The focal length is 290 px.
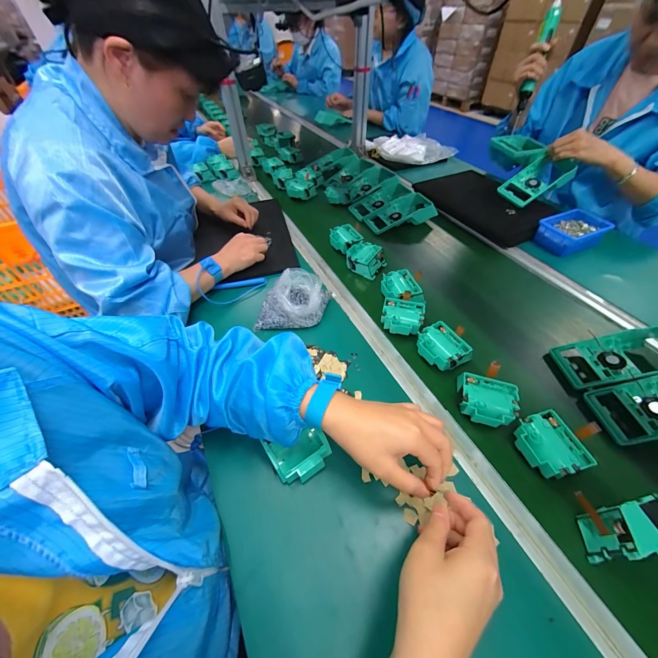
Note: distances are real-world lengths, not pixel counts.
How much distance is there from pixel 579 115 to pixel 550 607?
114.3 centimetres

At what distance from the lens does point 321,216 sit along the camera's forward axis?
90.1cm

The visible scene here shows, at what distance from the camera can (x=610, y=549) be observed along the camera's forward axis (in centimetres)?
29.7

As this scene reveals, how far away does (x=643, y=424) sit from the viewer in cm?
40.5

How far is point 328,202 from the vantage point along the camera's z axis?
0.90 m

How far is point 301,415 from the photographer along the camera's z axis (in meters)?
0.32

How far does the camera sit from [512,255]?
717 mm

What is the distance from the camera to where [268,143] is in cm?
125.2

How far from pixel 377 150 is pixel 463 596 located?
50.65 inches

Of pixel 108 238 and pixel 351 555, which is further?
pixel 108 238

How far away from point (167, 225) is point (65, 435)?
44.7 cm

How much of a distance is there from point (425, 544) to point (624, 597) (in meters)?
0.28

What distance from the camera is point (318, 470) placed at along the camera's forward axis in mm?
380

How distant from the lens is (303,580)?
1.034ft

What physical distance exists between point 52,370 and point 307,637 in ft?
1.09

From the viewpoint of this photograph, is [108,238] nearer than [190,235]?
Yes

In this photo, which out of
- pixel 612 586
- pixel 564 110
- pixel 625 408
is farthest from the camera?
pixel 564 110

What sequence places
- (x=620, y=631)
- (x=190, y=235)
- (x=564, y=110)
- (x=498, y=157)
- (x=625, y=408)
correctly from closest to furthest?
(x=620, y=631)
(x=625, y=408)
(x=190, y=235)
(x=564, y=110)
(x=498, y=157)

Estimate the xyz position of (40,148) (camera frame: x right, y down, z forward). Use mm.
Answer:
(-392, -245, 392)

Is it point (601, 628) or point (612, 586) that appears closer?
point (601, 628)

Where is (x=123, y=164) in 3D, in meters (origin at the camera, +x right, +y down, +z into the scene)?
(-0.331, -0.265, 0.464)

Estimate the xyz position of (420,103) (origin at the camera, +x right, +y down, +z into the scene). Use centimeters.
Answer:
(42.5, -104.4, 133.4)

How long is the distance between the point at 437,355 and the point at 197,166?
1035 mm
